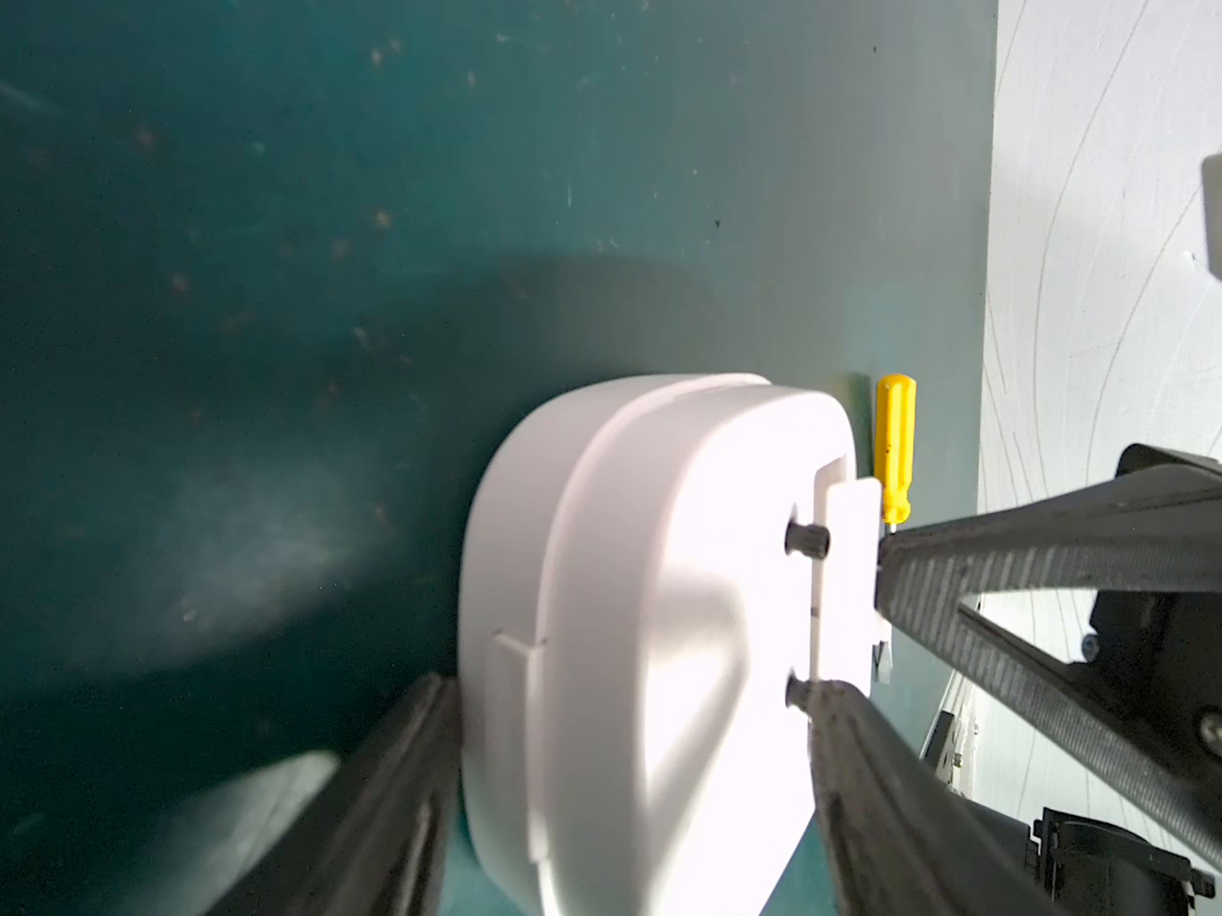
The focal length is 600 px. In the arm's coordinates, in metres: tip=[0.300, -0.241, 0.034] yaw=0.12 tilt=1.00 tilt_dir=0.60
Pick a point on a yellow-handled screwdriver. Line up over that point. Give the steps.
Yellow-handled screwdriver: pixel (896, 389)
Where the gripper would land: (636, 716)
Gap right in the picture ≈ 0.211 m
Gap up in the picture ≈ 0.033 m
Picture right, in the arm's axes = (cos(yaw), sin(yaw)) = (cos(0.12), sin(0.12)) = (0.993, 0.120)
Picture up, in the arm's axes = (-sin(yaw), cos(yaw)) = (-0.120, 0.993)
Move = gap right × picture right + gap up × picture up = 0.211 × (0.993, 0.120) + 0.033 × (-0.120, 0.993) = (0.206, 0.058) m
Goal = tip + move = (0.300, -0.241) + (0.206, 0.058) = (0.506, -0.183) m
Length of the move = √(0.206² + 0.058²) = 0.214 m
Lined up to begin with (within 0.02 m)? 0.214 ≥ 0.02, so no
